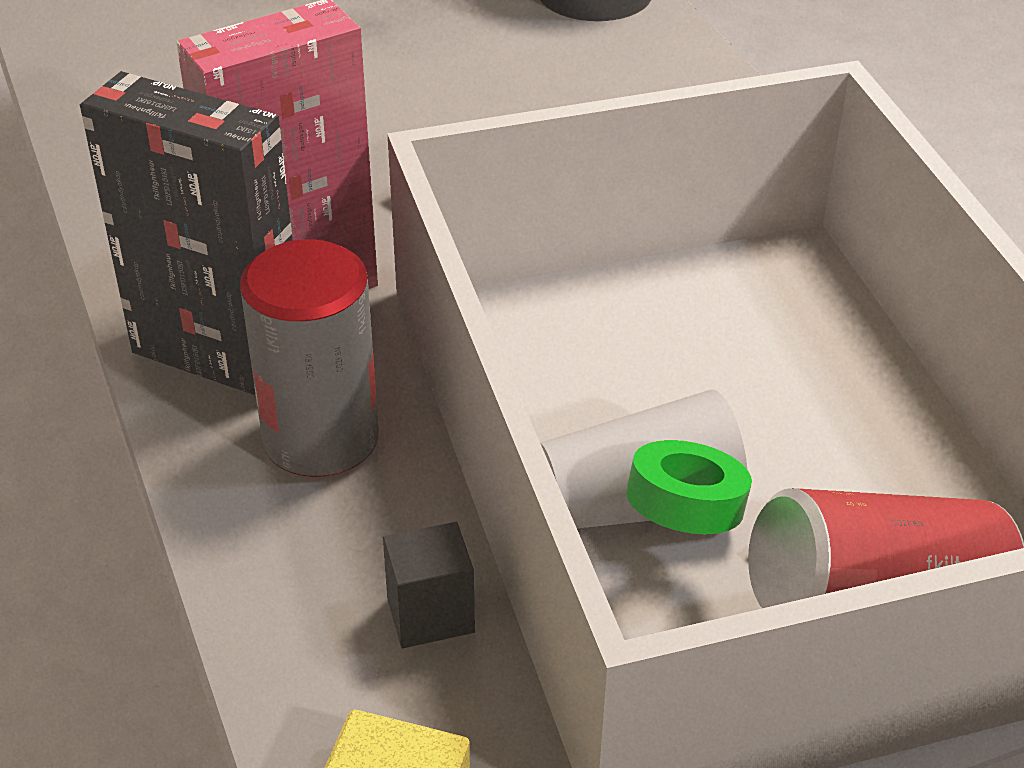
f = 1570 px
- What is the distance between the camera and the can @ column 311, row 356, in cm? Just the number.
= 81.2
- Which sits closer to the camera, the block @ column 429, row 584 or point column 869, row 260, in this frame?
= block @ column 429, row 584
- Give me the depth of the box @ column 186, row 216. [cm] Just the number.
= 85.2
